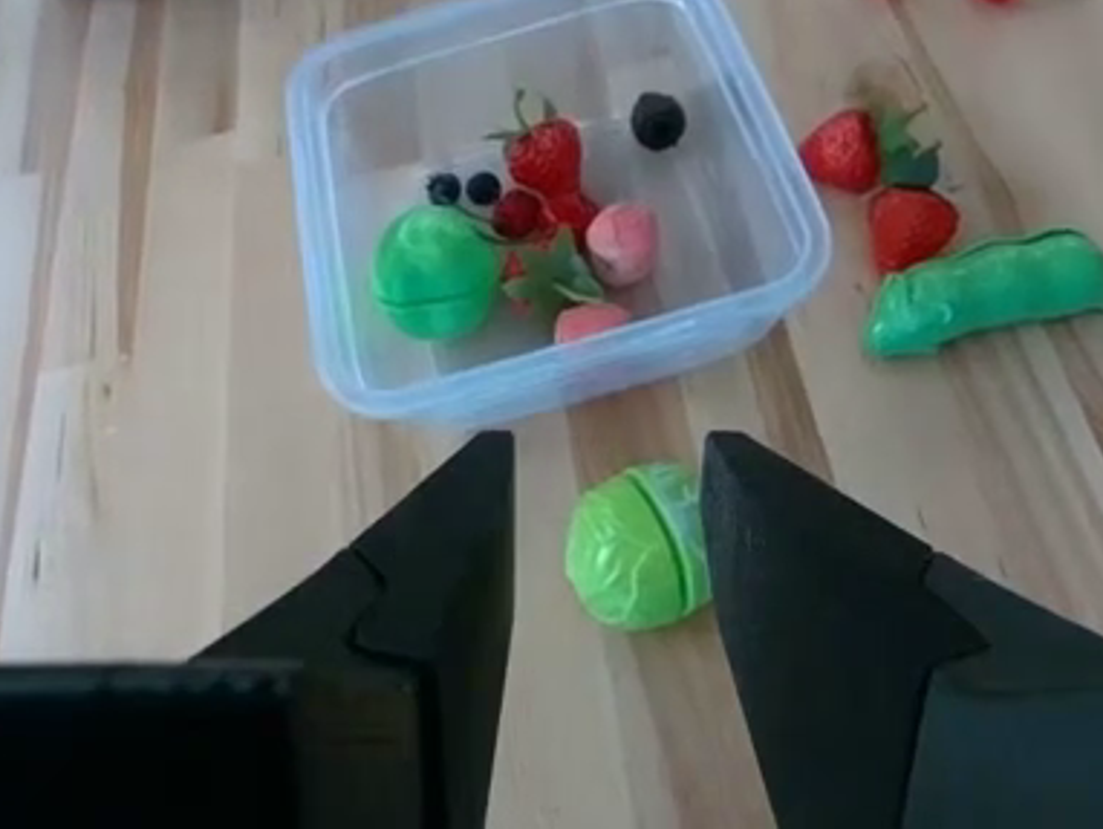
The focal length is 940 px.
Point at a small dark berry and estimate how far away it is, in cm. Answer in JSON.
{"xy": [659, 122], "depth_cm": 38.9}
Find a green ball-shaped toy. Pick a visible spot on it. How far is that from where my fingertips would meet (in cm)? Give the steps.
Where the fingertips would meet: at (628, 482), depth ≈ 11.0 cm
Green ball-shaped toy: at (633, 535), depth ≈ 29.1 cm
Ahead = object depth - fingertip depth = 29.1 - 11.0 = 18.1 cm
Right of the fingertips ≈ 1.8 cm
Down from the fingertips ≈ 4.8 cm
Straight-line distance = √(ahead² + right² + down²) = √(18.1² + 1.8² + 4.8²) = 18.8 cm
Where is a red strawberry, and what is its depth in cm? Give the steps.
Location: (910, 212)
Edges: (870, 229), (954, 229)
Apparent size = 954 - 870 = 84 px
True size ≈ 2.9 cm
Distance from the camera = focal length × true size / apparent size = 940 × 2.9 / 84 = 32.5 cm
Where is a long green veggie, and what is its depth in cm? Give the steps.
Location: (1038, 278)
Edges: (982, 246), (998, 325)
Apparent size = √((998 - 982)² + (325 - 246)²) = 81 px
True size ≈ 2.8 cm
Distance from the camera = focal length × true size / apparent size = 940 × 2.8 / 81 = 32.5 cm
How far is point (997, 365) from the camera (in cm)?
33.6
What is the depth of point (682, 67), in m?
0.418
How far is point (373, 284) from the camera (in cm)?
38.0
